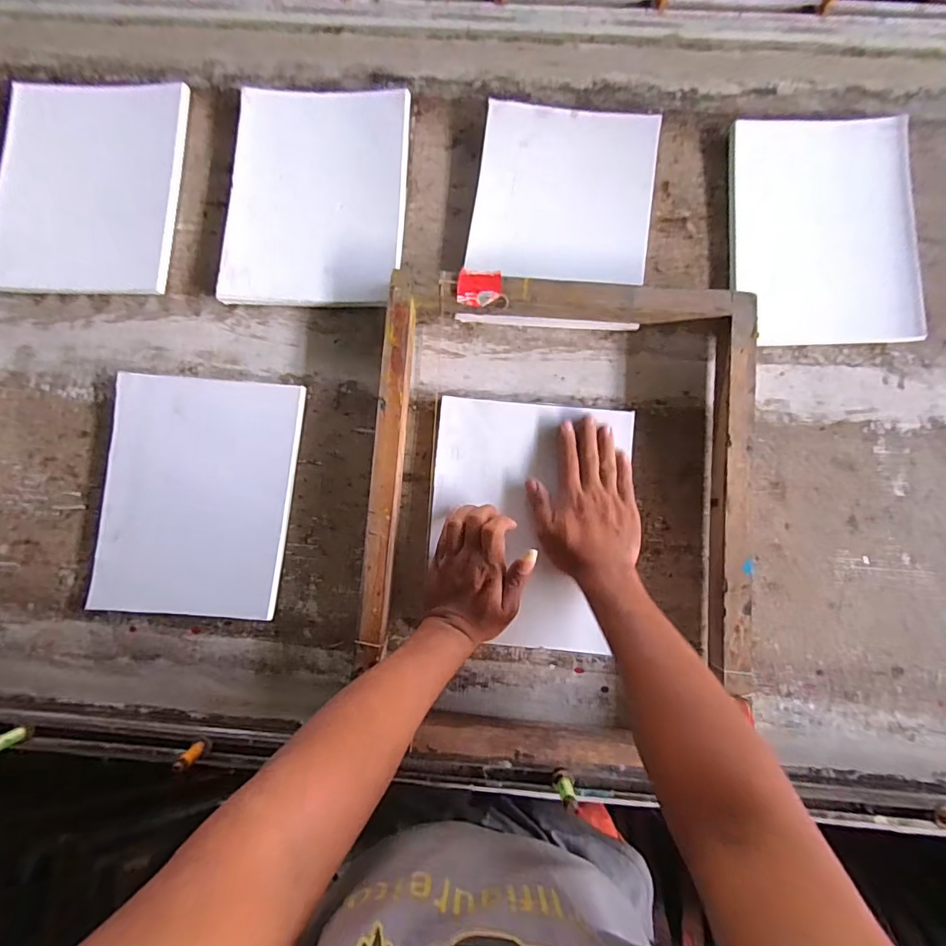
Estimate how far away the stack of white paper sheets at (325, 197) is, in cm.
60.3
